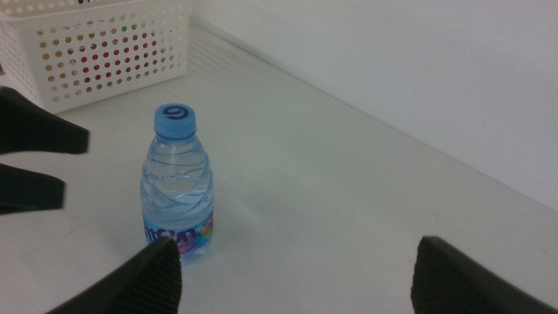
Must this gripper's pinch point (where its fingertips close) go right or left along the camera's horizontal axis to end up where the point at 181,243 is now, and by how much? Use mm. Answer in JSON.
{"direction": "left", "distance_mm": 92}

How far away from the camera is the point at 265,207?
481 millimetres

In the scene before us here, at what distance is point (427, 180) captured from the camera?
56.0 centimetres

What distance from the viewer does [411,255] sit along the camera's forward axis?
0.45m

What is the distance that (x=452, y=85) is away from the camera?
561 millimetres

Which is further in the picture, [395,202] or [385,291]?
[395,202]

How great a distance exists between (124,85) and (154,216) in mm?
356

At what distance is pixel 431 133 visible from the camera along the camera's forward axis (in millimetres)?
615

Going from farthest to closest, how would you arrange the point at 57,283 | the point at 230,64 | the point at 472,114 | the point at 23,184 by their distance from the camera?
the point at 230,64, the point at 472,114, the point at 57,283, the point at 23,184

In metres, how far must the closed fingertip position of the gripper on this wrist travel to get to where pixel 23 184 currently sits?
0.23

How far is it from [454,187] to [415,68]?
0.18 m

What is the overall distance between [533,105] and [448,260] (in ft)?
1.64

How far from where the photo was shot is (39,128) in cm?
31.1

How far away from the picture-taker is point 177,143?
1.010 feet

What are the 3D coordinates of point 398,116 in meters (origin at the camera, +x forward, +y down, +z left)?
(0.642, -0.066, -0.194)

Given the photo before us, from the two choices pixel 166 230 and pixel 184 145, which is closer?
pixel 184 145

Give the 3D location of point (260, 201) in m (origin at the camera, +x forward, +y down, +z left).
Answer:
(0.488, 0.055, 0.023)

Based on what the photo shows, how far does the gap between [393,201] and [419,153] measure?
0.433ft

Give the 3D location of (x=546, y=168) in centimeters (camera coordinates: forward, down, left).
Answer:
(52.4, 1.6, -35.4)

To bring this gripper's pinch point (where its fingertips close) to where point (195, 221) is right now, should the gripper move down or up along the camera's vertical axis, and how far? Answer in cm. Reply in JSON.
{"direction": "down", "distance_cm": 2.4}

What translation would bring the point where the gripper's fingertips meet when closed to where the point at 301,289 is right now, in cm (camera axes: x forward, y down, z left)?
(28.1, 10.2, -1.6)

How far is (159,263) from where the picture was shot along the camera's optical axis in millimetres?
99

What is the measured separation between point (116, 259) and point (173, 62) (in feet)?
1.23

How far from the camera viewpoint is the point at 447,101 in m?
0.57

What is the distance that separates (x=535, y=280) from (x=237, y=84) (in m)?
0.52

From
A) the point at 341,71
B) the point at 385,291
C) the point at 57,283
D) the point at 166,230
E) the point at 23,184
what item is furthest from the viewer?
the point at 341,71

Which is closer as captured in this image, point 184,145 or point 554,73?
point 184,145
